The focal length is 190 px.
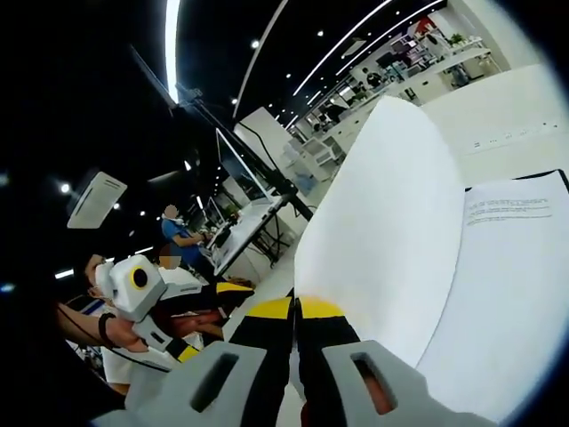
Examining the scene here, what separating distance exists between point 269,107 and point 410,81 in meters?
4.26

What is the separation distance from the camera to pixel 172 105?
0.26 m

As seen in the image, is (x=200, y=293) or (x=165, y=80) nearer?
(x=200, y=293)

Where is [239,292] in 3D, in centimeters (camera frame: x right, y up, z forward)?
(-6.6, -9.5, 21.9)

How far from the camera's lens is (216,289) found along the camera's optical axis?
0.710 feet

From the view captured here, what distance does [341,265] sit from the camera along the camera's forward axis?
11.7 cm

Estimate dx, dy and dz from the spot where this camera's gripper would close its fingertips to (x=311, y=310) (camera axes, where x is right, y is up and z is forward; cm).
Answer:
(0.6, 1.3, -3.5)

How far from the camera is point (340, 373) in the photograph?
0.145 ft

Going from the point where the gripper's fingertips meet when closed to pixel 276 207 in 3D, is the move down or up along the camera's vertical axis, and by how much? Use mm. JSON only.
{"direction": "up", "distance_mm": 87}

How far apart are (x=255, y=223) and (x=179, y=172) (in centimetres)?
147.9

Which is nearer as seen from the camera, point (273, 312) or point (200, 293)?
point (273, 312)

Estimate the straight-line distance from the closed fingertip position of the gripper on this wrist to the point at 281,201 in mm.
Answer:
379

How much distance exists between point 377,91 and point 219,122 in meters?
5.28

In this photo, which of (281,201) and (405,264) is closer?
(405,264)

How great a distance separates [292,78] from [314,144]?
8.998 ft

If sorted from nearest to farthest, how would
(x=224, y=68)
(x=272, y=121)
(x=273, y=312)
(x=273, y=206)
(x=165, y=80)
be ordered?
(x=273, y=312) → (x=273, y=206) → (x=165, y=80) → (x=224, y=68) → (x=272, y=121)

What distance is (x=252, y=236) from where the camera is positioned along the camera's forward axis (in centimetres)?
45.3

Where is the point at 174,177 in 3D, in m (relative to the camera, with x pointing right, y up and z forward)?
(-1.078, 0.371, 1.467)

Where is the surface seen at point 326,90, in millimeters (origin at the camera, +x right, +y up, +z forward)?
(1057, 3842, 4670)

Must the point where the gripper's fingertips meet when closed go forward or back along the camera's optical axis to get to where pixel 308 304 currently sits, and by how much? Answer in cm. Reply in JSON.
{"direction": "back", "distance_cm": 2.9}

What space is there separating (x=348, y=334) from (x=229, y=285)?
7.61 inches

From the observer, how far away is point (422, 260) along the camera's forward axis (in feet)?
0.37

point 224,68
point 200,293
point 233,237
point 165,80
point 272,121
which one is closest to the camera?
point 200,293

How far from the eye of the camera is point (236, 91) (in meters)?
3.26

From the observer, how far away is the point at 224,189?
18.354 ft

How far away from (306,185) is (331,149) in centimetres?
124.6

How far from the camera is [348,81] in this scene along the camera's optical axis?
14.345ft
